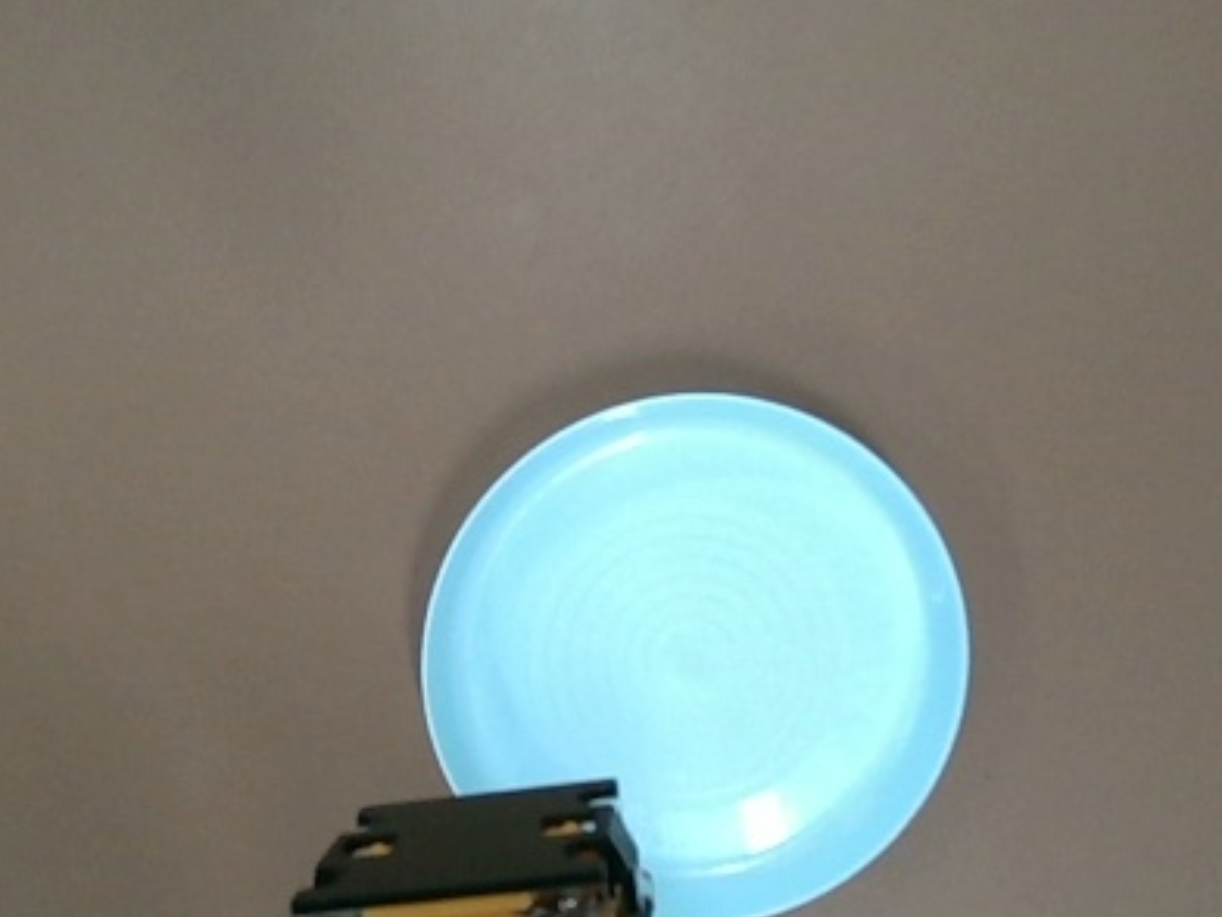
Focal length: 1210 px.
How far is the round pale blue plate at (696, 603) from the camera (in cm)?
42.0
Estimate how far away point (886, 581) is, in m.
0.421
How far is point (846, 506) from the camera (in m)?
0.415
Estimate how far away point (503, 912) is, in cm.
12.7
